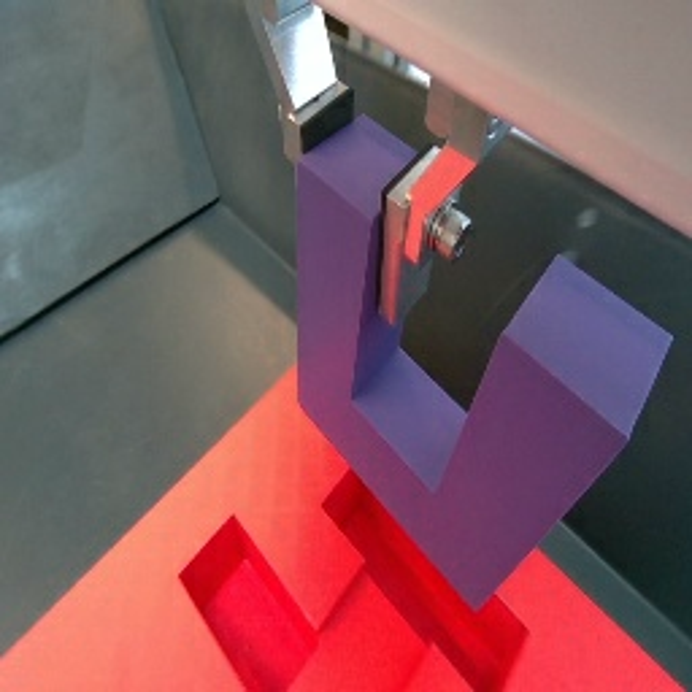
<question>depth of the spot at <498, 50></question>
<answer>Its depth is about 67 millimetres.</answer>
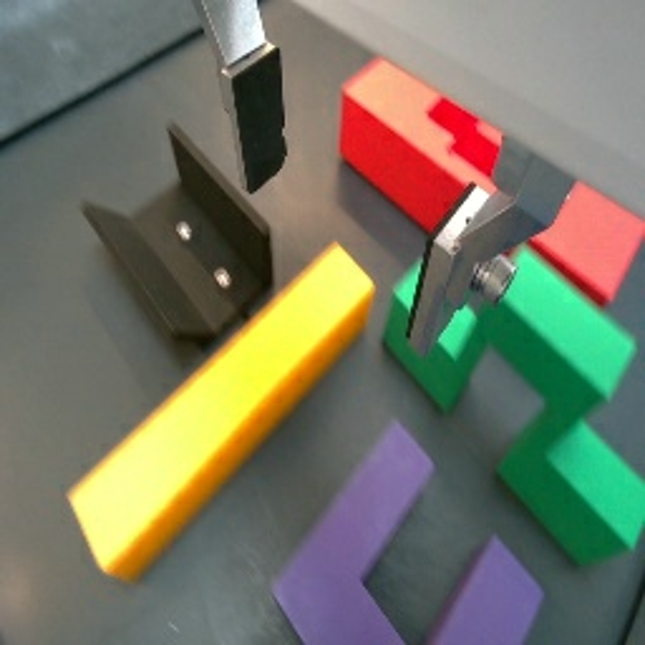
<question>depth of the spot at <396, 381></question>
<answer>Its depth is about 281 millimetres.</answer>
